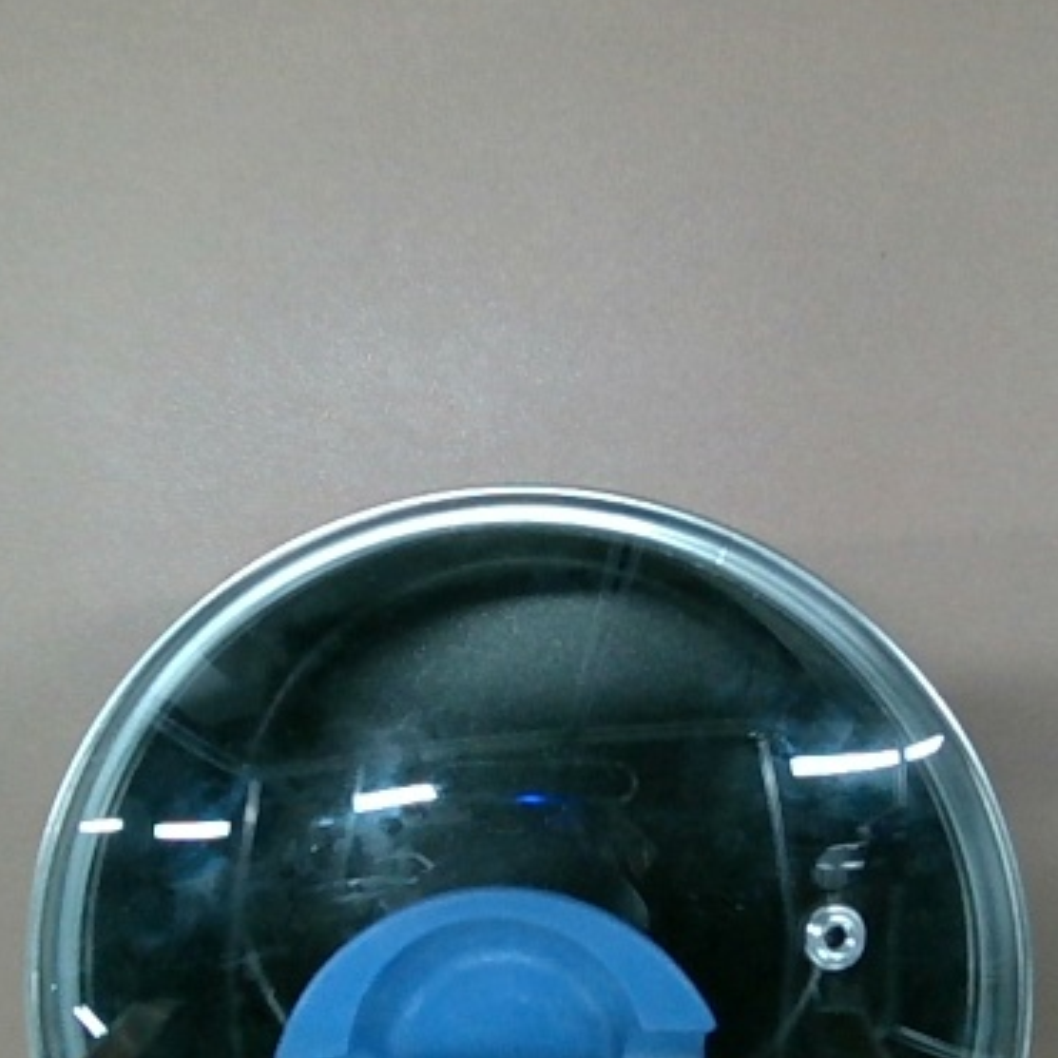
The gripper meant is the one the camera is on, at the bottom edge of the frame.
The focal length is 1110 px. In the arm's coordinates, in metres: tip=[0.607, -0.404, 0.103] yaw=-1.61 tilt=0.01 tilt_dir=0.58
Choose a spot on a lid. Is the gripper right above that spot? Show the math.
Lid: pixel (531, 862)
Spot straight below the gripper: (501, 1034)
Offset right in the picture ≈ 0.003 m
Offset up in the picture ≈ 0.013 m
Picture right, in the arm's axes = (cos(yaw), sin(yaw)) = (cos(-1.61), sin(-1.61)) = (-0.039, -0.999)
Picture up, in the arm's axes = (-sin(yaw), cos(yaw)) = (0.999, -0.039)
Move = offset right × picture right + offset up × picture up = 0.003 × (-0.039, -0.999) + 0.013 × (0.999, -0.039) = (0.013, -0.004) m
Goal = tip + move = (0.607, -0.404) + (0.013, -0.004) = (0.620, -0.408) m
Length of the move = √(0.013² + (-0.004)²) = 0.014 m
Lined up (within 0.02 m)? 0.014 < 0.02, so yes
